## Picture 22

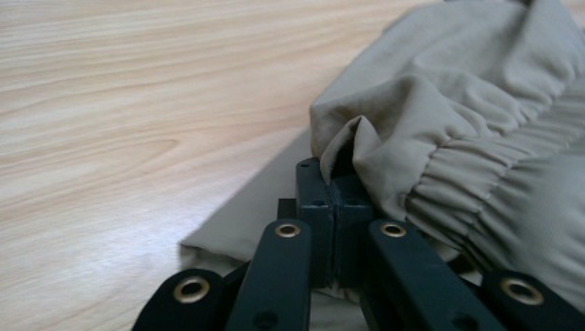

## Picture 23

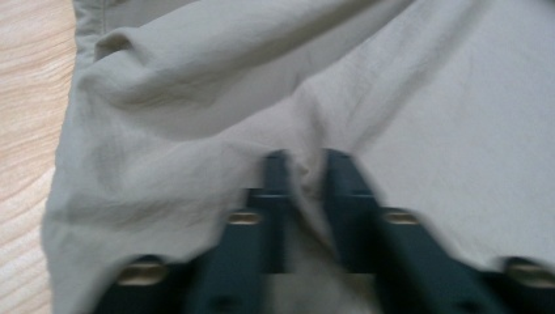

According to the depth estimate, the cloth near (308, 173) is 0.103 metres from the camera.
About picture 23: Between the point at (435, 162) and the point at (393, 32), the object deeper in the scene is the point at (393, 32).
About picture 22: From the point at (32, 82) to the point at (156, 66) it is 0.073 metres.
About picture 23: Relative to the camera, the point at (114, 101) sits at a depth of 0.111 metres.
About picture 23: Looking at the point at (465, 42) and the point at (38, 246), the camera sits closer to the point at (38, 246).
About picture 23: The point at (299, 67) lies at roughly 0.128 metres from the camera.
